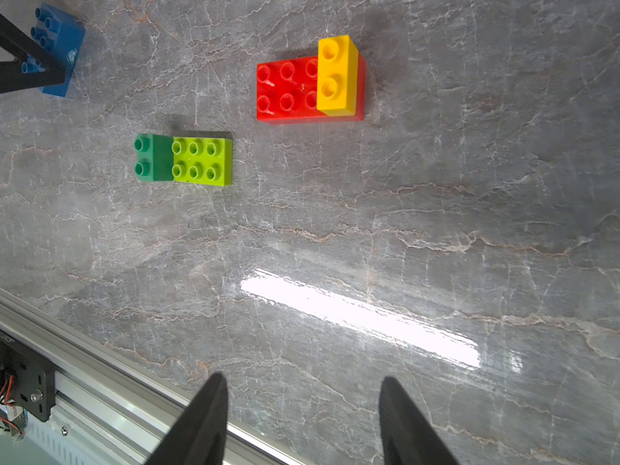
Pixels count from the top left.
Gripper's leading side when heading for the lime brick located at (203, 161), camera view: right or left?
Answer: left
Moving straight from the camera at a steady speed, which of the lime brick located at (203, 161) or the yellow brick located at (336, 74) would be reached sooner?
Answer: the yellow brick
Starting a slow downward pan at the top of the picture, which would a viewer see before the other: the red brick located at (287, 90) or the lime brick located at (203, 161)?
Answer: the red brick
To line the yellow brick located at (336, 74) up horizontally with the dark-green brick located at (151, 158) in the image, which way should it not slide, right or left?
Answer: right
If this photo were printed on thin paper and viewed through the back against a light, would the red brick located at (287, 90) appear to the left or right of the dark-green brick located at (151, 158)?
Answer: left
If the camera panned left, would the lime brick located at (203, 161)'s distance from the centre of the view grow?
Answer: no
